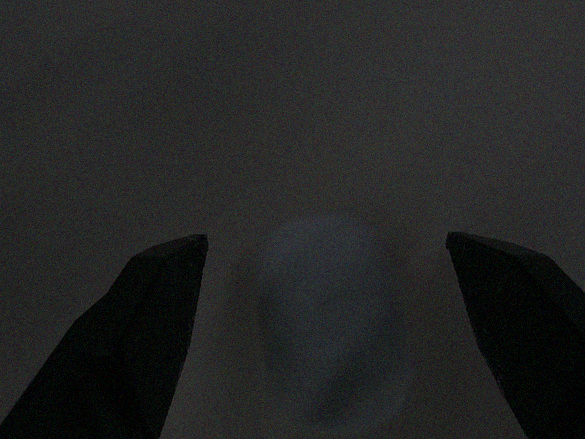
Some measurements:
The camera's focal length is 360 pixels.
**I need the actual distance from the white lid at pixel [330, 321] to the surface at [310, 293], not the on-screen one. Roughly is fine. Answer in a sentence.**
The surface at [310, 293] lies at a distance from the white lid at pixel [330, 321] of about 0.01 m.

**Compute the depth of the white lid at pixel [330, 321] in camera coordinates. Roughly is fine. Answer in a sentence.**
The depth of the white lid at pixel [330, 321] is 0.10 m.

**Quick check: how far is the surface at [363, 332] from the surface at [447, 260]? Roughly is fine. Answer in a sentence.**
The surface at [363, 332] and the surface at [447, 260] are 0.03 m apart.

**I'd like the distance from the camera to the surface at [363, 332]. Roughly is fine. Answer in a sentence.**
The z-distance from the camera to the surface at [363, 332] is 0.09 m.

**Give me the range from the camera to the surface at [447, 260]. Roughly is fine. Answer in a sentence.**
In this image, the depth of the surface at [447, 260] is roughly 0.10 m.

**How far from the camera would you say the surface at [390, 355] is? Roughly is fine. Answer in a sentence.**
The camera is separated from the surface at [390, 355] by 0.09 m.

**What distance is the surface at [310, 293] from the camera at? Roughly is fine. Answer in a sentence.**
The estimated depth of the surface at [310, 293] from the camera is 0.10 m.

